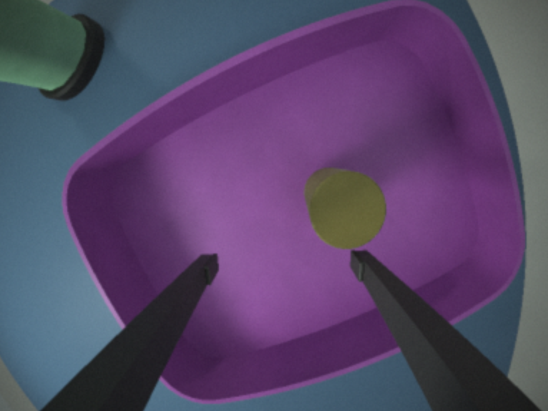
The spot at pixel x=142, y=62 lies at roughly 0.189 m from the camera.
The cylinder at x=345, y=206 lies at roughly 0.117 m from the camera.
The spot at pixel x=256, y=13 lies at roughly 0.176 m from the camera.
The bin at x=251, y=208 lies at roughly 0.199 m from the camera.
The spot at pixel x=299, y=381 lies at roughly 0.160 m from the camera.
